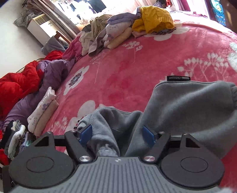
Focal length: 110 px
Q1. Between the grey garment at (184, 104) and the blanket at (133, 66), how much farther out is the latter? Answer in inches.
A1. 10.0 in

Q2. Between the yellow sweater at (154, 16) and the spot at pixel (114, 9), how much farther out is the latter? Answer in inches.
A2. 76.0 in

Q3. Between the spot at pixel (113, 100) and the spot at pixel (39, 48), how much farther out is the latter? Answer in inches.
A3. 48.3 in

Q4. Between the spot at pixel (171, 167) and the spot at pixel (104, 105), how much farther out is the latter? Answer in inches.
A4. 11.8 in

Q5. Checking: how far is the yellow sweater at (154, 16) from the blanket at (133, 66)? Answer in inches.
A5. 11.8 in

